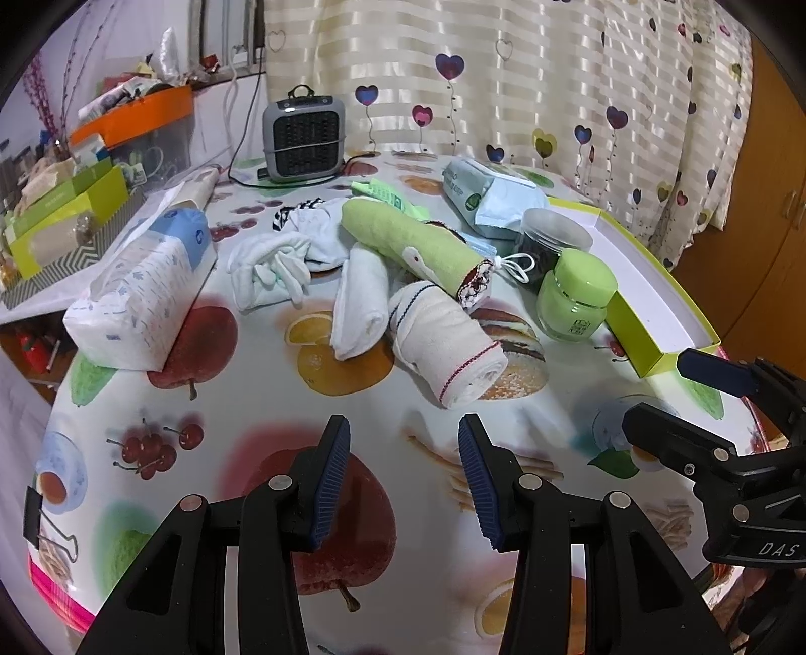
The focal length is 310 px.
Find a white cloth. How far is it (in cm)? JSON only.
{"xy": [438, 339], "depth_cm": 16.4}
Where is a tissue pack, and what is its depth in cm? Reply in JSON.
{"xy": [152, 308], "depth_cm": 15.9}
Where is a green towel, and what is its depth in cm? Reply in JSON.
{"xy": [432, 251], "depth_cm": 18.1}
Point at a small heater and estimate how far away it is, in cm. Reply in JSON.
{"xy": [303, 128], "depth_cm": 33.8}
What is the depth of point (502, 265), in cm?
26.4
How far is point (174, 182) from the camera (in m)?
0.448
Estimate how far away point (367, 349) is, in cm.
19.2
